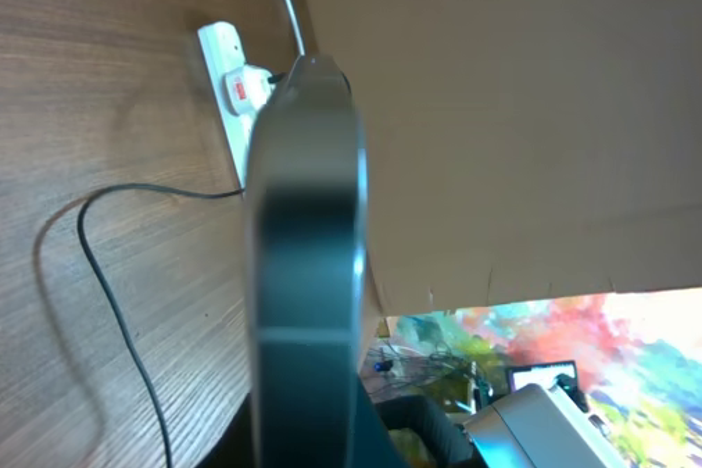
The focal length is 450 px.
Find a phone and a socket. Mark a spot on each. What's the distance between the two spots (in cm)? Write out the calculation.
Phone: pixel (304, 235), depth: about 5.3 cm
Socket: pixel (224, 46), depth: about 49.3 cm
Offset across the image: about 21.7 cm
Depth offset = 49.3 - 5.3 = 44.0 cm
Straight-line distance = sqrt(offset across the image^2 + depth offset^2) = sqrt(21.7^2 + 44.0^2) = 49.1 cm
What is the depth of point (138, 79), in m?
0.398
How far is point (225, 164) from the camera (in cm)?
50.5
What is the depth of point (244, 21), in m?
0.601
